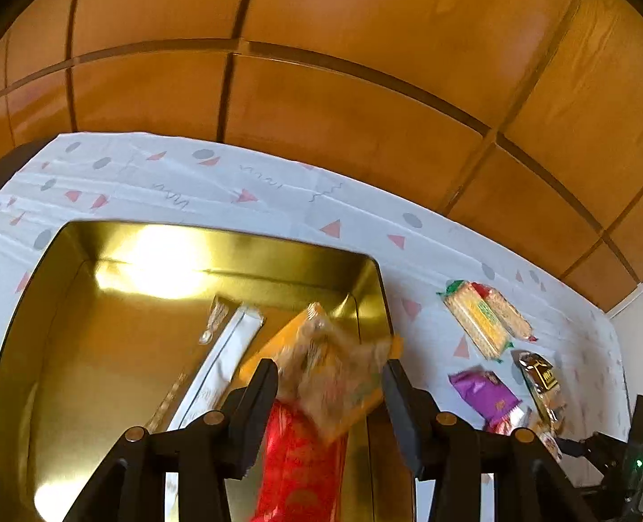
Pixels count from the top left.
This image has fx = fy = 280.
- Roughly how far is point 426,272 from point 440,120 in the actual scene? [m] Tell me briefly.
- As the crow flies, point 426,272 to point 440,120 is 0.217 m.
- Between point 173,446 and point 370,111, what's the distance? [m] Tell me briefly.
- Point 370,111 lies at a distance from point 173,446 of about 0.395 m.
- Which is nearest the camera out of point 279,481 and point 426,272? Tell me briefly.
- Between point 279,481 and point 426,272, the lens is nearest to point 279,481.
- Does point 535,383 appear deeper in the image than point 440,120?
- No
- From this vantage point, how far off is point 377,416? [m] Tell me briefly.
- The camera sees point 377,416 at a depth of 0.166 m.
